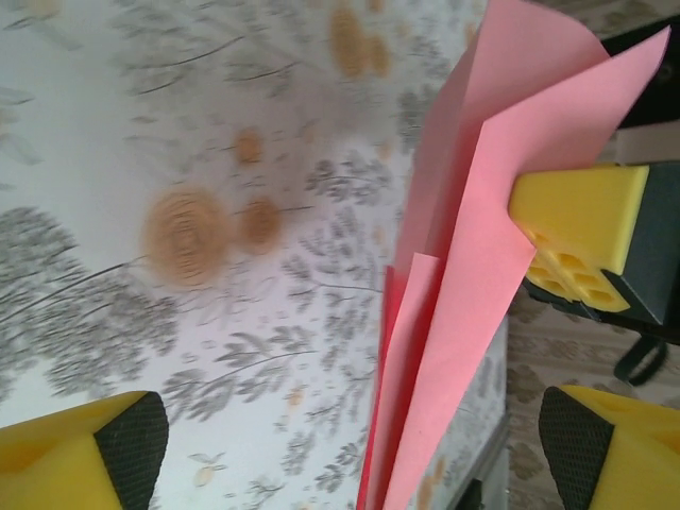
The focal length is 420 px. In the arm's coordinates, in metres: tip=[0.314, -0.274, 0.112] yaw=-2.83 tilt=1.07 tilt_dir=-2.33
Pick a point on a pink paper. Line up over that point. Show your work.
Pink paper: at (558, 130)
Going straight down, the gripper lands at: (117, 352)
Gap right in the image ≈ 0.078 m
Gap up in the image ≈ 0.075 m
Image right, in the arm's axes = (cos(yaw), sin(yaw)) = (cos(-2.83), sin(-2.83)) = (-0.952, -0.307)
Image up, in the arm's axes = (-sin(yaw), cos(yaw)) = (0.307, -0.952)
Move = gap right × image right + gap up × image up = 0.078 × (-0.952, -0.307) + 0.075 × (0.307, -0.952) = (-0.051, -0.095) m
Goal = tip + move = (0.314, -0.274) + (-0.051, -0.095) = (0.263, -0.369) m
Distance to move = √((-0.051)² + (-0.095)²) = 0.108 m
Lined up before the move (within 0.02 m)? 0.108 ≥ 0.02, so no
